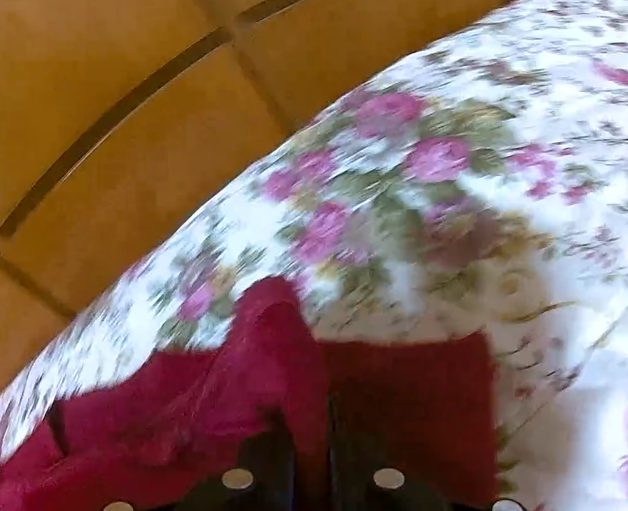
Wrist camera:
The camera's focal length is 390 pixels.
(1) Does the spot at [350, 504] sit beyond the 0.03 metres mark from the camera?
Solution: yes
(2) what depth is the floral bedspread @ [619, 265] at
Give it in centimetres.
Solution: The depth is 15.7 centimetres.
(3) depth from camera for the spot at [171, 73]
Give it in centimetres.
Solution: About 33.4 centimetres.
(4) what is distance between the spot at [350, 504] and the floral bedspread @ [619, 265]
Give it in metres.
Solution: The distance is about 0.184 metres.
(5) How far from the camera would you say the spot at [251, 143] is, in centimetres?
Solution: About 40.8 centimetres from the camera.
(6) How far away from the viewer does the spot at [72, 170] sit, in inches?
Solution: About 13.1 inches.
